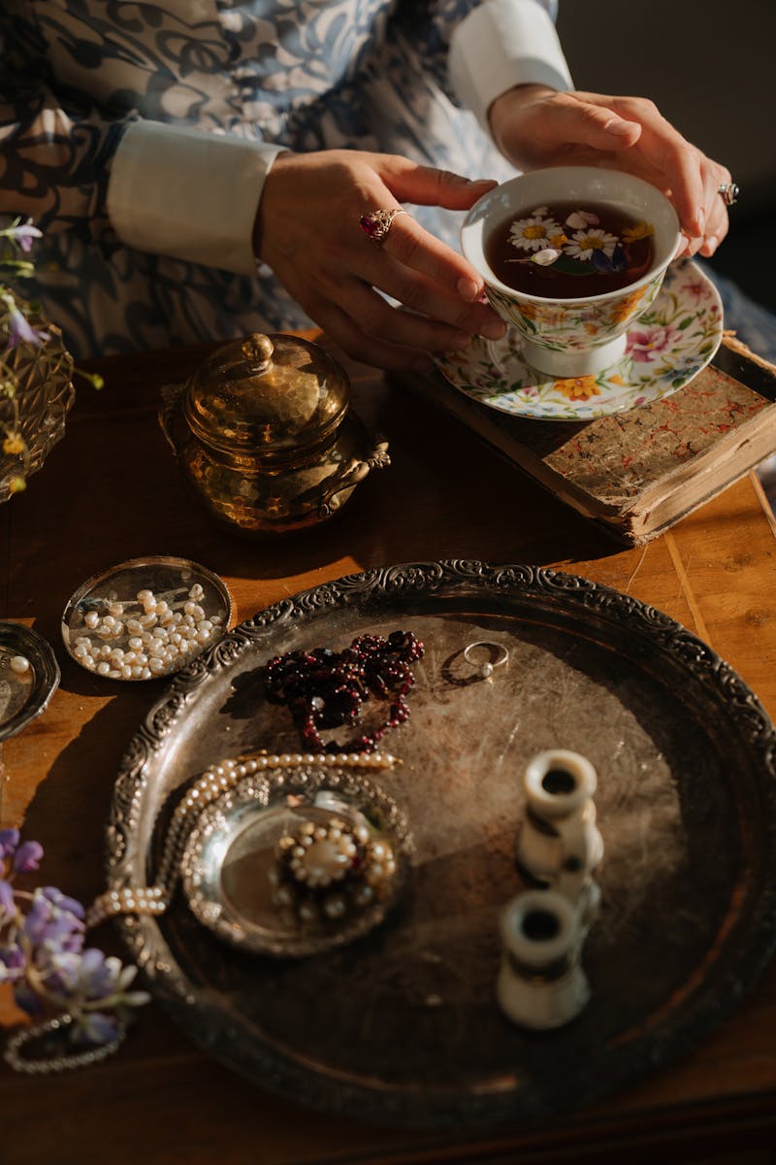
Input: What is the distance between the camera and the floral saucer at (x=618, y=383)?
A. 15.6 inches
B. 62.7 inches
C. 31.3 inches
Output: C. 31.3 inches
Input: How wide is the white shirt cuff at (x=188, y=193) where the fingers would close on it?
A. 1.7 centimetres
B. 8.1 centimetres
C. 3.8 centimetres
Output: B. 8.1 centimetres
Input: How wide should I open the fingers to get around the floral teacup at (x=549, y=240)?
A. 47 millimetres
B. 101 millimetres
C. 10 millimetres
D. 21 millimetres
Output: B. 101 millimetres
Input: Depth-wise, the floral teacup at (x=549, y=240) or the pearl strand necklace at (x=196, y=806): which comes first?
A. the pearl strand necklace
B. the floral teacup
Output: A. the pearl strand necklace
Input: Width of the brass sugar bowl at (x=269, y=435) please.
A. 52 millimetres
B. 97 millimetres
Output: B. 97 millimetres
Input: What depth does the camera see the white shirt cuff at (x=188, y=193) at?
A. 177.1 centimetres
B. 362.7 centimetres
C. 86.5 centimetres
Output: C. 86.5 centimetres
